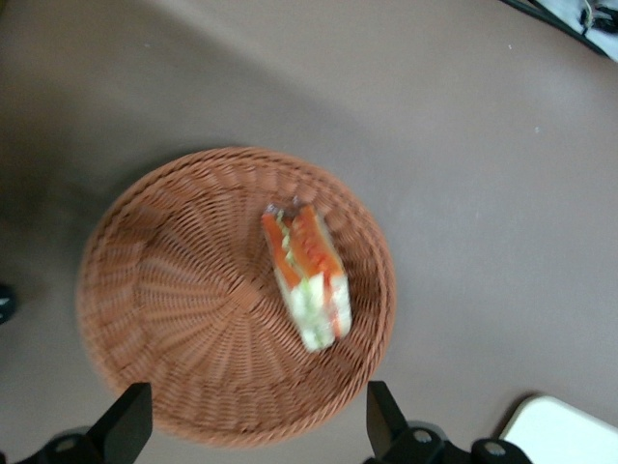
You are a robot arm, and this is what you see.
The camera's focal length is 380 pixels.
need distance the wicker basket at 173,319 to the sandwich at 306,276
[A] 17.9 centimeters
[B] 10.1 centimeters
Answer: A
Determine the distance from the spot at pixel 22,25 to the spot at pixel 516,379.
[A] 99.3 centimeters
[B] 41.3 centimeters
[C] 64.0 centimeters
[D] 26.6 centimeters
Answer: C
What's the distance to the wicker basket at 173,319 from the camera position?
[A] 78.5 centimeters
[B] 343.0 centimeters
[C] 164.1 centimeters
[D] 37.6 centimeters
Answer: D
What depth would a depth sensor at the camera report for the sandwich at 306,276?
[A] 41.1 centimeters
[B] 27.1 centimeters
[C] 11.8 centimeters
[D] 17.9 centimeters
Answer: B
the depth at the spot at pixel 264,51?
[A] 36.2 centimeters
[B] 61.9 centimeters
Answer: A
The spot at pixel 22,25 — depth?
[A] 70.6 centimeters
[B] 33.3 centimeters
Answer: B
